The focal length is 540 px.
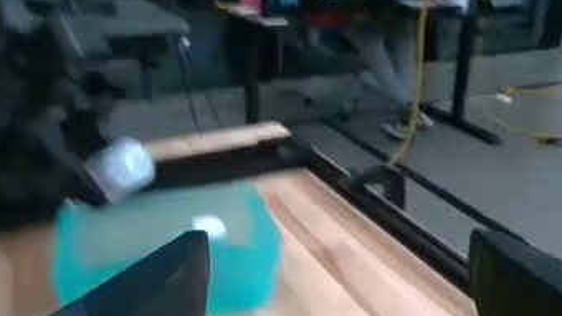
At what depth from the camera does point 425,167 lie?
2.764 meters

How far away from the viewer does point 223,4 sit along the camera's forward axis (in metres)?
2.808

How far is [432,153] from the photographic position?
2954 millimetres

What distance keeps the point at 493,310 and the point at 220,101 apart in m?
3.541

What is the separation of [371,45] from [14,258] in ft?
9.318

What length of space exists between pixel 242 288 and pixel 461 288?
0.200 metres

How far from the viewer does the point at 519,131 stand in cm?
324.2

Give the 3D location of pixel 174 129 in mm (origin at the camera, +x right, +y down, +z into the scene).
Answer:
(-615, -163, 3114)

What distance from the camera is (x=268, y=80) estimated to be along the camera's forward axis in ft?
12.354

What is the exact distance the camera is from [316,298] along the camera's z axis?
1.552ft

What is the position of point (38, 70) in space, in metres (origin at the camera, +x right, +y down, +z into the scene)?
(-0.168, -0.061, 0.374)

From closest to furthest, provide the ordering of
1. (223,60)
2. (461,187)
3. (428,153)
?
(461,187) → (428,153) → (223,60)

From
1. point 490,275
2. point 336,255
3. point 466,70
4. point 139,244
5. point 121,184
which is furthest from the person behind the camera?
point 466,70

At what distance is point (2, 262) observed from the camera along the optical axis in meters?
0.526

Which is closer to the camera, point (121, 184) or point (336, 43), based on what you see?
point (121, 184)

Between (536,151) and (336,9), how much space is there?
1.473 metres

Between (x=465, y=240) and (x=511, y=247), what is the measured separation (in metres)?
2.143

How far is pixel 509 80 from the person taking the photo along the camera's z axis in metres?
4.193

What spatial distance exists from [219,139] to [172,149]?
0.243ft

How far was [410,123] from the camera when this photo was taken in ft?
10.400

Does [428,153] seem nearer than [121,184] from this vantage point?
No

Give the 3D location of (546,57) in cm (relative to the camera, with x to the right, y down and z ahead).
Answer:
(246.3, -93.5, 486.5)

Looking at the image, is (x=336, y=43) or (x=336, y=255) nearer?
(x=336, y=255)
